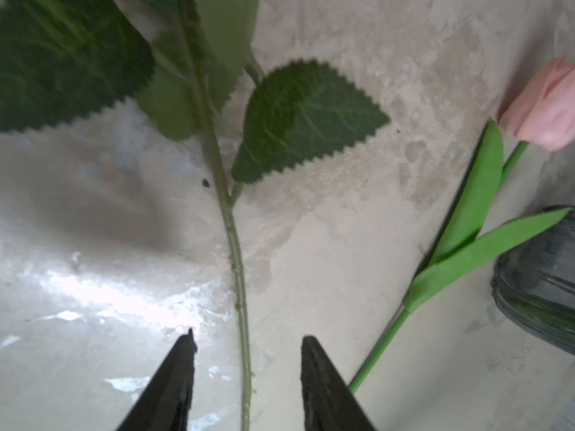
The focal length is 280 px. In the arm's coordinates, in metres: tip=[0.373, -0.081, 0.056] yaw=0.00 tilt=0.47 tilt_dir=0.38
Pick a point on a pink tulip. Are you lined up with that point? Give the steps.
Pink tulip: pixel (546, 117)
Where the gripper would land: (216, 290)
Error right in the picture ≈ 0.173 m
Error up in the picture ≈ 0.067 m
Picture right, in the arm's axes = (cos(yaw), sin(yaw)) = (cos(0.00), sin(0.00)) = (1.000, 0.000)
Picture up, in the arm's axes = (-sin(yaw), cos(yaw)) = (0.000, 1.000)
Move = error right × picture right + error up × picture up = 0.173 × (1.000, 0.000) + 0.067 × (0.000, 1.000) = (0.173, 0.067) m
Goal = tip + move = (0.373, -0.081) + (0.173, 0.067) = (0.546, -0.014) m
Length of the move = √(0.173² + 0.067²) = 0.186 m
Lined up (within 0.02 m)? 0.186 ≥ 0.02, so no
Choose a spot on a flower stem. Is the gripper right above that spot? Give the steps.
Flower stem: pixel (201, 98)
Where the gripper would land: (216, 290)
Error right in the picture ≈ -0.004 m
Error up in the picture ≈ 0.077 m
Picture right, in the arm's axes = (cos(yaw), sin(yaw)) = (cos(0.00), sin(0.00)) = (1.000, 0.000)
Picture up, in the arm's axes = (-sin(yaw), cos(yaw)) = (0.000, 1.000)
Move = error right × picture right + error up × picture up = -0.004 × (1.000, 0.000) + 0.077 × (0.000, 1.000) = (-0.004, 0.077) m
Goal = tip + move = (0.373, -0.081) + (-0.004, 0.077) = (0.369, -0.004) m
Length of the move = √((-0.004)² + 0.077²) = 0.077 m
Lined up (within 0.02 m)? 0.077 ≥ 0.02, so no
